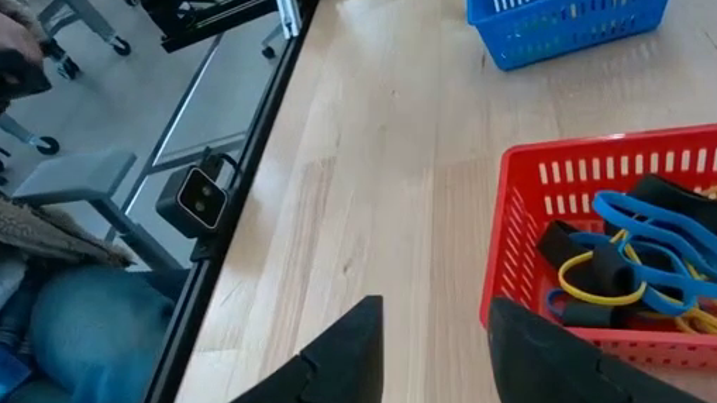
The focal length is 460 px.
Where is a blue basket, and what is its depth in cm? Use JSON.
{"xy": [535, 27], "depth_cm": 35.3}
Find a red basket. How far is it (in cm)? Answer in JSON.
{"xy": [555, 172], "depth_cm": 25.9}
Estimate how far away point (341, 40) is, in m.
0.549
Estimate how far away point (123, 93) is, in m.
3.243
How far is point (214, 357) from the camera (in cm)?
33.0
